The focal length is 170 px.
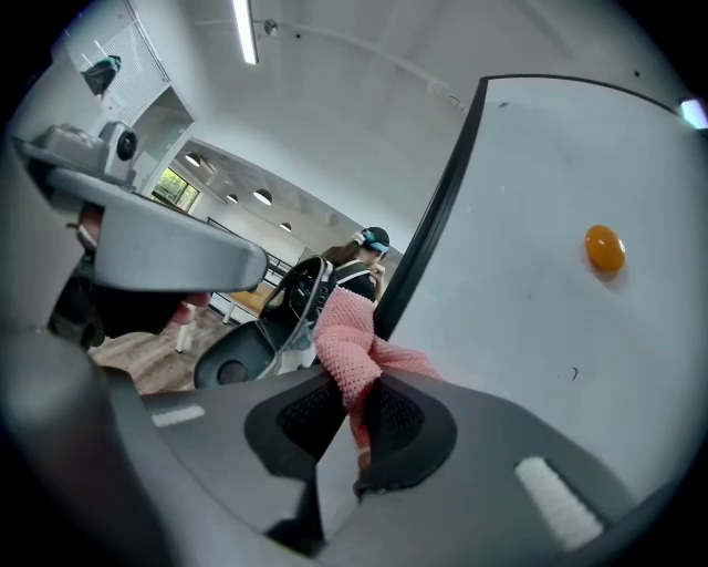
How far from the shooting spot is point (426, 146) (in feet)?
6.423

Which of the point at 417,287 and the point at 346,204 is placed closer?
the point at 417,287

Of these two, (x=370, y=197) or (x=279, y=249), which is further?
(x=279, y=249)

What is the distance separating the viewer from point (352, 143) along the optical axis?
2.219 m

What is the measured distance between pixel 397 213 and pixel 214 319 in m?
2.928

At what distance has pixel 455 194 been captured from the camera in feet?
0.460

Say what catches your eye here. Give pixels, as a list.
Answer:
- cloth [345, 342]

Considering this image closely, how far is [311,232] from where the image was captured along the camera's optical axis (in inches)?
262.24

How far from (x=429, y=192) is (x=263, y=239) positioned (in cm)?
674.3

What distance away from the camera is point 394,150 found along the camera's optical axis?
7.590 feet

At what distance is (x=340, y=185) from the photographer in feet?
7.302

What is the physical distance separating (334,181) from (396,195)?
975 millimetres

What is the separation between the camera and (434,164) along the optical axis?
214.9 centimetres

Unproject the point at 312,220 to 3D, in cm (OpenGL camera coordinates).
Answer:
(-178.9, 237.5, -625.8)

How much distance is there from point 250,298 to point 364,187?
2126 millimetres

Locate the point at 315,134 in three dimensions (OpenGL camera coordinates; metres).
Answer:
(-0.661, 2.300, -2.094)

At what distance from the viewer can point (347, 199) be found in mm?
2254

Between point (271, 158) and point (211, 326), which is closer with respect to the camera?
point (211, 326)
